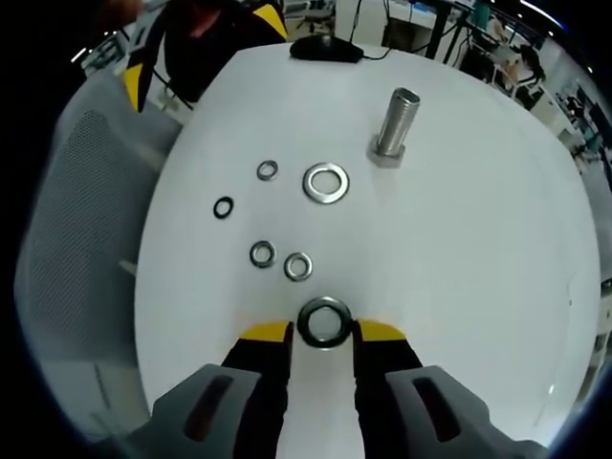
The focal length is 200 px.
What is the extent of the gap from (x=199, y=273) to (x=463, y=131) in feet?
1.033

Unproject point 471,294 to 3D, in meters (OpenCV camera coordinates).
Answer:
(0.129, 0.049, 0.122)

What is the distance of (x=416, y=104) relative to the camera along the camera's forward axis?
0.096 meters

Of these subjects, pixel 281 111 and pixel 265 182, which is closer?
pixel 265 182

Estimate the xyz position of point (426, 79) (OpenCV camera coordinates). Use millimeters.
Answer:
(177, -239, 208)

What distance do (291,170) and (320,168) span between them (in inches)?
0.95

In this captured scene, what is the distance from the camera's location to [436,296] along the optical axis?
0.408ft

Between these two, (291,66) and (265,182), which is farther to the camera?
(291,66)

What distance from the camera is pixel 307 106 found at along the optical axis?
183 mm

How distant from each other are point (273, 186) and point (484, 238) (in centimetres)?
19.1

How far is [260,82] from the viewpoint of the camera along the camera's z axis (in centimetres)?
20.6

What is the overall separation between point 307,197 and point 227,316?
10.6cm

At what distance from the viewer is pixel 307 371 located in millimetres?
114

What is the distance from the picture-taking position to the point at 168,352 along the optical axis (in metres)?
0.117

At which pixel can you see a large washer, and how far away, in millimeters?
[325,302], 128 millimeters

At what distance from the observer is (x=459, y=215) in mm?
142

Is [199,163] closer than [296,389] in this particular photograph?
No

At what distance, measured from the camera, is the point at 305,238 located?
0.141 m
